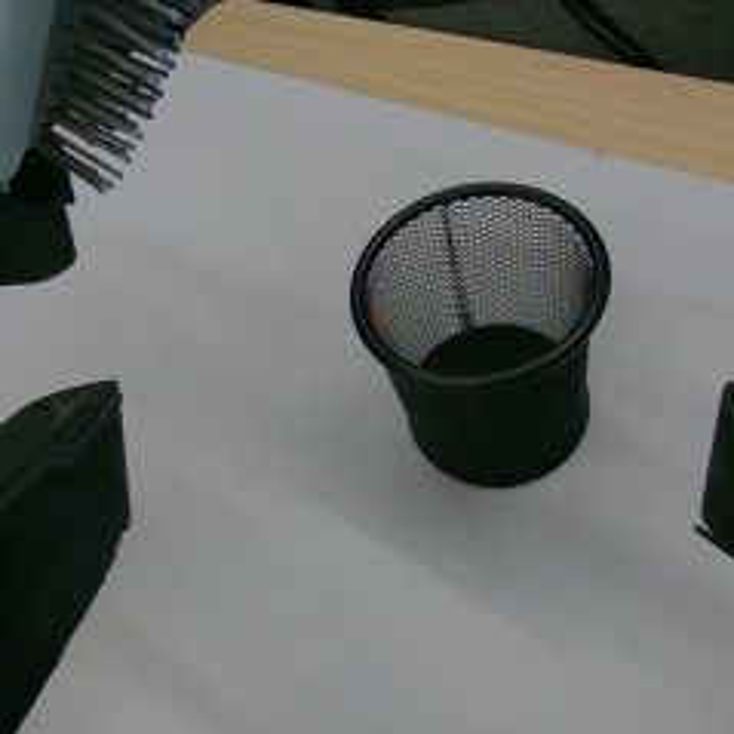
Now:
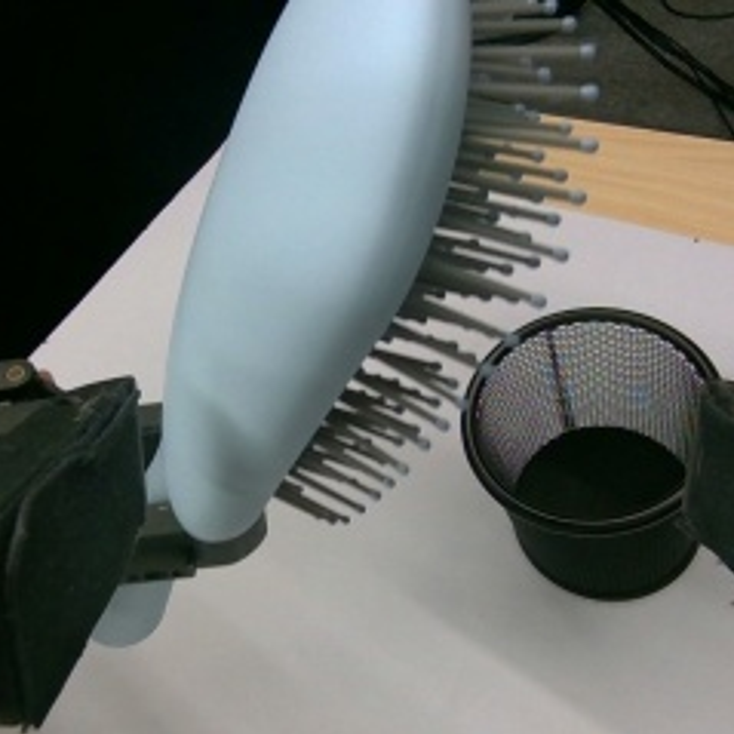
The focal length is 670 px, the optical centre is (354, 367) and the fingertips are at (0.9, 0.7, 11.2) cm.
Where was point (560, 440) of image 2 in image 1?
[458, 336]
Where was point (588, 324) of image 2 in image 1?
[487, 199]
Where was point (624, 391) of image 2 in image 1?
[521, 279]
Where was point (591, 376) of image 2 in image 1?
[488, 261]
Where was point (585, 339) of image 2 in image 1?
[483, 218]
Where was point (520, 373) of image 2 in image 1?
[414, 252]
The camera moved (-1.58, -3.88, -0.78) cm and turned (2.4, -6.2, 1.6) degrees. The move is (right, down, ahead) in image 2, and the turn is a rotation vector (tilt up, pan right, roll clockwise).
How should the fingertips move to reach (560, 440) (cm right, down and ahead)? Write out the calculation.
In image 1: (458, 336)
Lens distortion: small
Corrected for the turn = (458, 336) rotated by (-2.4, 6.2, -1.6) degrees = (533, 360)
Shift in y = 360 - 440 = -80 px
Pixels from centre = 360 - 367 = -7 px
Depth = (focal length · move down - pixels from centre · move ahead) / shift = (670 · (-3.88) - (-7) · (-0.78)) / (-80) = (-2599.6 - 5.46) / (-80) = -2605.06 / (-80) = 32.6 cm
Right of the camera = (x - centre x) · depth / focal length = (560 - 354) · 32.6 / 670 = 10.0 cm
Down from the camera = (y - centre y) · depth / focal length = (440 - 367) · 32.6 / 670 = 3.6 cm
From the fingertips = (right, down, depth) - fingertips = (10.0, 3.6, 32.6) - (0.9, 0.7, 11.2) = (9.1, 2.9, 21.4) cm
If I closed now, would that point be between the fingertips? no
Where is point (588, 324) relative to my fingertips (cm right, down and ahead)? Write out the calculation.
In image 1: (487, 199)
Lens distortion: small
Corrected for the turn = (487, 199) rotated by (-2.4, 6.2, -1.6) degrees = (558, 220)
Shift in y = 220 - 324 = -104 px
Pixels from centre = 220 - 367 = -147 px
Depth = (focal length · move down - pixels from centre · move ahead) / shift = (670 · (-3.88) - (-147) · (-0.78)) / (-104) = (-2599.6 - 114.66) / (-104) = -2714.26 / (-104) = 26.1 cm
Right of the camera = (x - centre x) · depth / focal length = (588 - 354) · 26.1 / 670 = 9.1 cm
Down from the camera = (y - centre y) · depth / focal length = (324 - 367) · 26.1 / 670 = -1.7 cm
From the fingertips = (right, down, depth) - fingertips = (9.1, -1.7, 26.1) - (0.9, 0.7, 11.2) = (8.2, -2.4, 14.9) cm
If I closed now, would that point be between the fingertips? no
